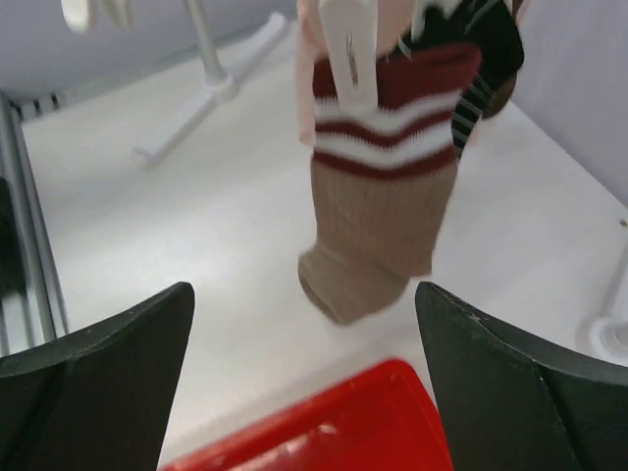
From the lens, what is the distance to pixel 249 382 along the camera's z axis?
1.400 ft

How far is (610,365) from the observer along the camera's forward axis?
0.246 ft

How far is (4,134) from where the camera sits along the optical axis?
59.7cm

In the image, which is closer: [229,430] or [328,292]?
[328,292]

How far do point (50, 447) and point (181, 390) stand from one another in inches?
15.54

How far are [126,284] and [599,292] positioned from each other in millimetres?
582

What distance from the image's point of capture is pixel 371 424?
39.9 centimetres

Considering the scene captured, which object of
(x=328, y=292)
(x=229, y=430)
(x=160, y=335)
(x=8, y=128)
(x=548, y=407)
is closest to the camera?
(x=548, y=407)

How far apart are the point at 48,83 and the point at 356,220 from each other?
2.389ft

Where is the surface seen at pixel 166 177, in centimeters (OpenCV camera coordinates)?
(-21.4, -9.0, 55.7)

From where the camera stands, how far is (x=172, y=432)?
40.6 cm

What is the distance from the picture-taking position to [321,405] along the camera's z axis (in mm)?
350

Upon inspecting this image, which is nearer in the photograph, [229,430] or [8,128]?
[229,430]

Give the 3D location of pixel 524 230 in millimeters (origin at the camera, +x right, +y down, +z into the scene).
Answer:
(275, -11, 499)

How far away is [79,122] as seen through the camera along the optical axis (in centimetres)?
61.3

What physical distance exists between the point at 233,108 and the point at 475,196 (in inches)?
15.43

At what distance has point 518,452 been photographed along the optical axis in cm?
7.7
